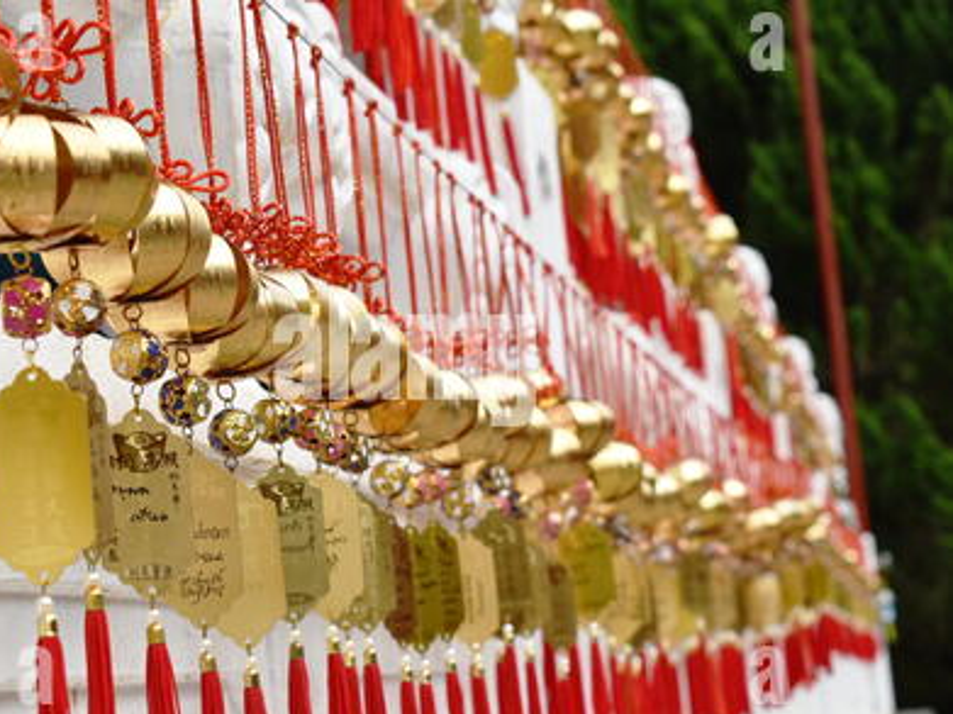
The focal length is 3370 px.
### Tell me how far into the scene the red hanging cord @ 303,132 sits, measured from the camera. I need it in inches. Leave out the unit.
70.4

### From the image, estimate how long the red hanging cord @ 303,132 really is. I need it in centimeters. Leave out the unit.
10.3

